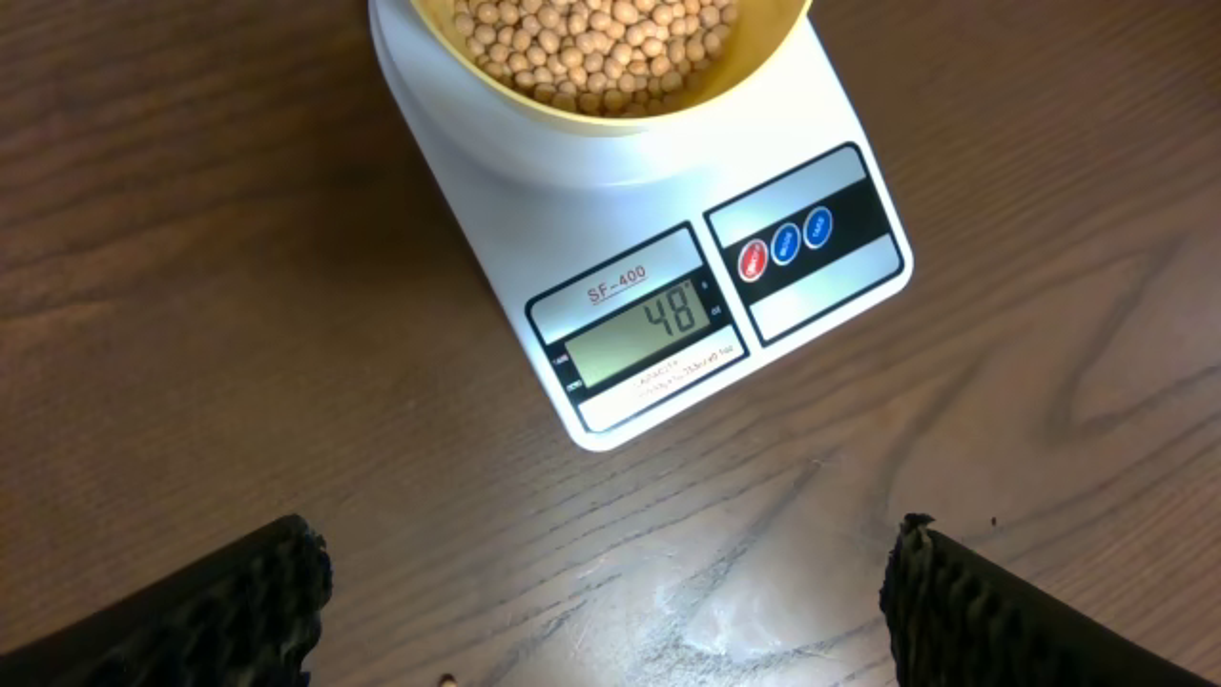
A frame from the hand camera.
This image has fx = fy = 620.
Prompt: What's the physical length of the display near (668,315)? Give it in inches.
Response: 2.0 in

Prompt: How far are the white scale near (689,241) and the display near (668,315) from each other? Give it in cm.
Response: 2.8 cm

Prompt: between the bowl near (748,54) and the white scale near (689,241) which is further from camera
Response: the white scale

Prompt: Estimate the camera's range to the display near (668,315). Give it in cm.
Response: 22.7 cm

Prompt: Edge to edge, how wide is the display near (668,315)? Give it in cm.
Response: 1.8 cm

